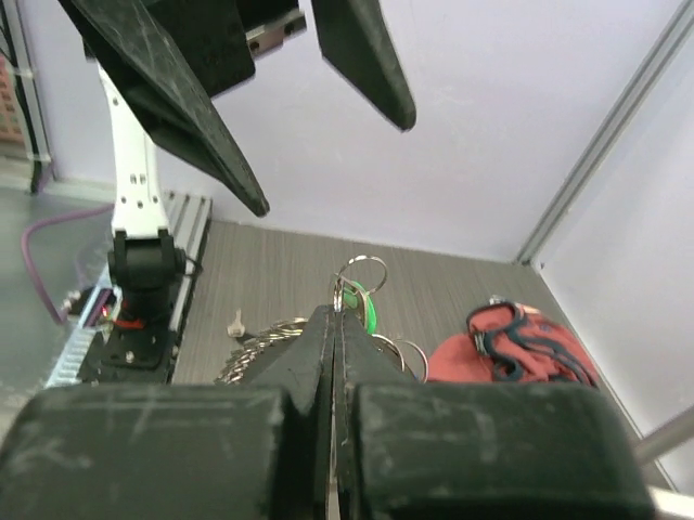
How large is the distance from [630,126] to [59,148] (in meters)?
1.03

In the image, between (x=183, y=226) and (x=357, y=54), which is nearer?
(x=357, y=54)

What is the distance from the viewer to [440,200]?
891 mm

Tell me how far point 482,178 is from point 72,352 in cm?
76.4

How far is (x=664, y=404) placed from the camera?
2.137 feet

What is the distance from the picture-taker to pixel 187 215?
2.605ft

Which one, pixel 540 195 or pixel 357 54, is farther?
pixel 540 195

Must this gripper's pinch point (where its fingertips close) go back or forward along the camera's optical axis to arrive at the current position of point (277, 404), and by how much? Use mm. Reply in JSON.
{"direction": "back", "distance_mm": 110}

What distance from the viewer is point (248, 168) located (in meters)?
0.15

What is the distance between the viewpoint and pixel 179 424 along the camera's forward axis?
0.108 ft

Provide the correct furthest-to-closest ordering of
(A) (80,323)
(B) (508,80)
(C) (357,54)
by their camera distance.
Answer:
(B) (508,80), (A) (80,323), (C) (357,54)

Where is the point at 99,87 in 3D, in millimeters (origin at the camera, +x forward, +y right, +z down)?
(689, -395, -291)

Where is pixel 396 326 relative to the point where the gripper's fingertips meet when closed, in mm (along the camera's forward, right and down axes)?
(560, 94, 85)

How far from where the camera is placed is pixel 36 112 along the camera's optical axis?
27.32 inches

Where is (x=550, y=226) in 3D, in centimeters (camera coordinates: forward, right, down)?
(93.1, 46.0, -8.3)

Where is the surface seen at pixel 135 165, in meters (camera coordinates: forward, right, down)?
(0.481, -0.234, -0.113)

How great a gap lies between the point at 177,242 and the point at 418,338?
1.442 ft

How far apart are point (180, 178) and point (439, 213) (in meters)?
0.53

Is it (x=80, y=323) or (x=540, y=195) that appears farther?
(x=540, y=195)

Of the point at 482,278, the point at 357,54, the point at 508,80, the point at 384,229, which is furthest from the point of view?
the point at 384,229

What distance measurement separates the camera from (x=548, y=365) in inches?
24.58

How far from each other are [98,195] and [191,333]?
36.0 cm

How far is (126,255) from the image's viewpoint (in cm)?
49.3

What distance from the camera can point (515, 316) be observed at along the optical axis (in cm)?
67.4

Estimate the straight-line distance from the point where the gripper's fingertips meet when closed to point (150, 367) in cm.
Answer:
46.9

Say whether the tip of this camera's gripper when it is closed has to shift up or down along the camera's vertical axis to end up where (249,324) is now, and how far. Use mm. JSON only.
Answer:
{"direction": "down", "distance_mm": 72}

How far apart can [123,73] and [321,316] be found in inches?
4.77
